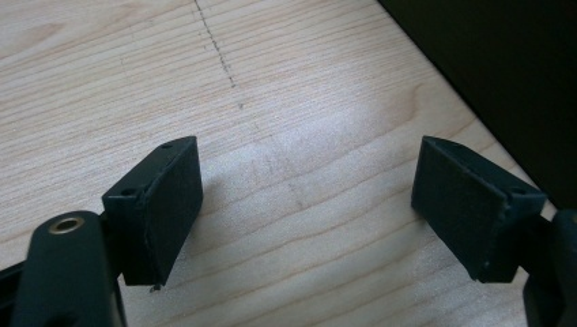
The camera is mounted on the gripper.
Question: If you measured straight from point (453, 72) to point (512, 241) with a ruler, what would you get, in m? Round it. Just the number.
Answer: 0.08

Question: If you measured straight from point (310, 78) to point (242, 202) with a ruler, what would you get, in m? Round it. Just the number.
Answer: 0.06

Question: If you measured straight from point (90, 218) to point (251, 288) with a ruler, what would you get, in m? Round it. Just the number.
Answer: 0.05

